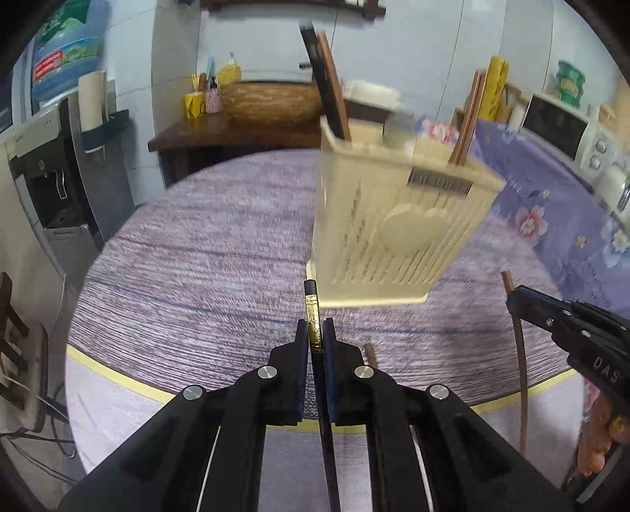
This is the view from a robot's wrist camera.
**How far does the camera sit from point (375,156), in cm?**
12.3 cm.

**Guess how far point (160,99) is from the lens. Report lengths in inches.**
21.6 in.

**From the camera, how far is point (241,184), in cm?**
37.4 cm.

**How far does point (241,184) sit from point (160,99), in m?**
0.611 m.

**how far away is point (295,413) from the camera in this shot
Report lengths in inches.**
2.6 in.

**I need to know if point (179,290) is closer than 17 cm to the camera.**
No.

